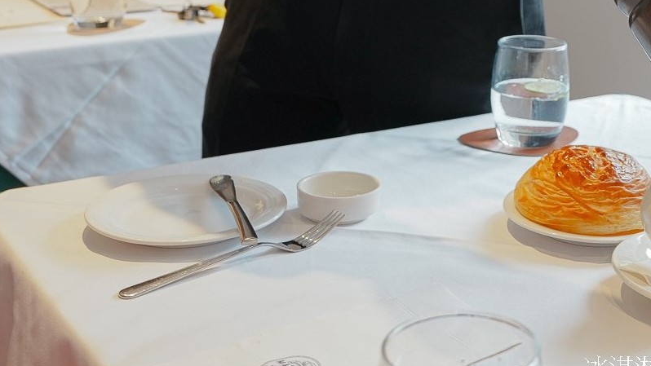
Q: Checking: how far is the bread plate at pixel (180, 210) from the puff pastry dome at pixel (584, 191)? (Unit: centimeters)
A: 33.9
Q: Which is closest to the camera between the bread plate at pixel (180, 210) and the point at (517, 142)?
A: bread plate at pixel (180, 210)
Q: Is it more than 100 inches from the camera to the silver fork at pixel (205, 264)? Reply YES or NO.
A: NO
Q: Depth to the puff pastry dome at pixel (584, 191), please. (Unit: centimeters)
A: 136.2
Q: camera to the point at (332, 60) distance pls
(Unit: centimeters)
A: 180.8
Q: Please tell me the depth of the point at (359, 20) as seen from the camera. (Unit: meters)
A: 1.794
